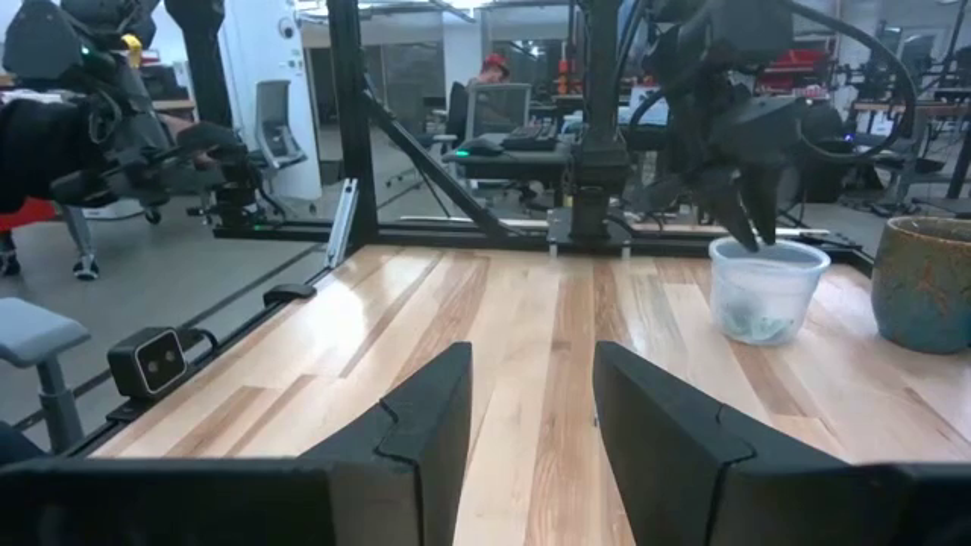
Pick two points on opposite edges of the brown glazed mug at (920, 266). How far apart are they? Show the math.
Real span ~ 13.6 cm
Edge pixels: (920, 217), (920, 351)
Span in the image = 351 - 217 = 134 px
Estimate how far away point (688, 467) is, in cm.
6.7
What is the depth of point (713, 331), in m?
0.52
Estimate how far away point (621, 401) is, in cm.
8.9
